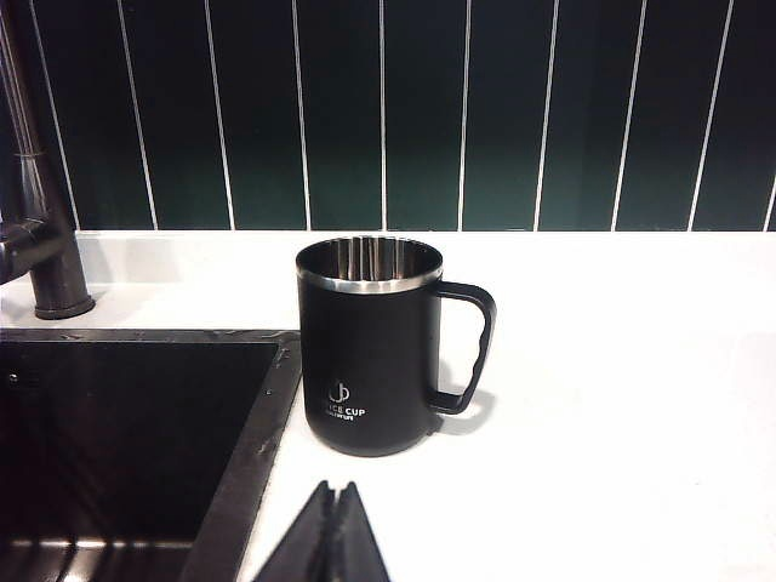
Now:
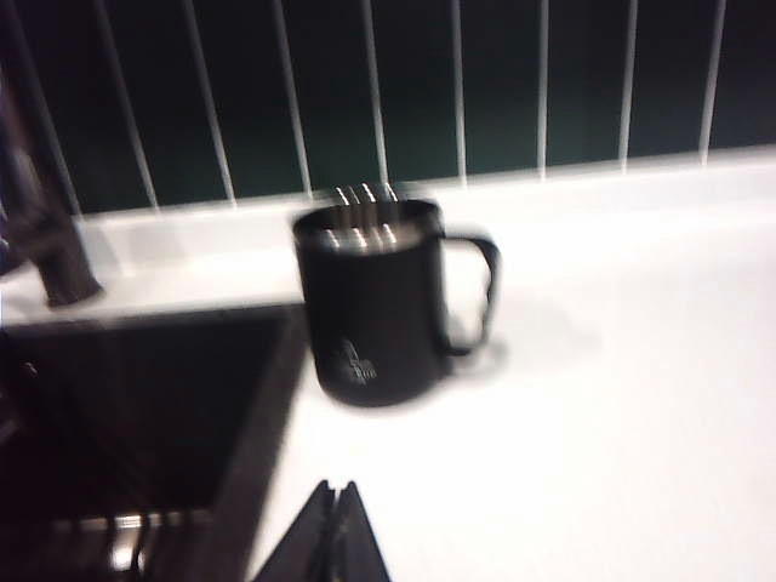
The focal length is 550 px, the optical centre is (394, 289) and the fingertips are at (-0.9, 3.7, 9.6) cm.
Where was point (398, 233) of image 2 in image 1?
[398, 274]
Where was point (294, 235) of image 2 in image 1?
[296, 265]
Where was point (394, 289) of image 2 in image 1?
[390, 329]
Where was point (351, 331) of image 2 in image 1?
[343, 368]
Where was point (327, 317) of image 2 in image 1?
[321, 351]
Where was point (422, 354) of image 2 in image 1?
[411, 397]
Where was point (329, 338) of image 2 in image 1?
[320, 374]
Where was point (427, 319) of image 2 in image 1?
[419, 363]
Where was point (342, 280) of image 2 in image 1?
[340, 316]
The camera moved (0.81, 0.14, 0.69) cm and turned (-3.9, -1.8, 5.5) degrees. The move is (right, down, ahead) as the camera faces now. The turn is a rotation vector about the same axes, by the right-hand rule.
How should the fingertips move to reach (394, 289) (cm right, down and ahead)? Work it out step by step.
In image 1: (390, 329)
Lens distortion: small
Corrected for the turn = (390, 329) rotated by (3.9, 1.8, -5.5) degrees = (409, 291)
Parallax in x = 409 - 394 = 15 px
Pixels from centre = 409 - 394 = 15 px
Depth = (focal length * move right - pixels from centre * move ahead) / parallax = (550 * 0.81 - 15 * 0.69) / 15 = (445.5 - 10.35) / 15 = 435.15 / 15 = 29.0 cm
Right of the camera = (x - centre x) * depth / focal length = (394 - 394) * 29.0 / 550 = 0.0 cm
Down from the camera = (y - centre y) * depth / focal length = (289 - 289) * 29.0 / 550 = 0.0 cm
Offset = (right, down, depth) - fingertips = (0.0, 0.0, 29.0) - (-0.9, 3.7, 9.6) = (0.9, -3.7, 19.4) cm
Between the fingers? no
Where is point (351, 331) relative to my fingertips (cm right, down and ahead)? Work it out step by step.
In image 1: (343, 368)
Lens distortion: small
Corrected for the turn = (343, 368) rotated by (3.9, 1.8, -5.5) degrees = (367, 334)
Parallax in x = 367 - 351 = 16 px
Pixels from centre = 367 - 394 = -27 px
Depth = (focal length * move right - pixels from centre * move ahead) / parallax = (550 * 0.81 - (-27) * 0.69) / 16 = (445.5 - (-18.63)) / 16 = 464.13 / 16 = 29.0 cm
Right of the camera = (x - centre x) * depth / focal length = (351 - 394) * 29.0 / 550 = -2.3 cm
Down from the camera = (y - centre y) * depth / focal length = (331 - 289) * 29.0 / 550 = 2.2 cm
Offset = (right, down, depth) - fingertips = (-2.3, 2.2, 29.0) - (-0.9, 3.7, 9.6) = (-1.4, -1.5, 19.4) cm
Between the fingers? no
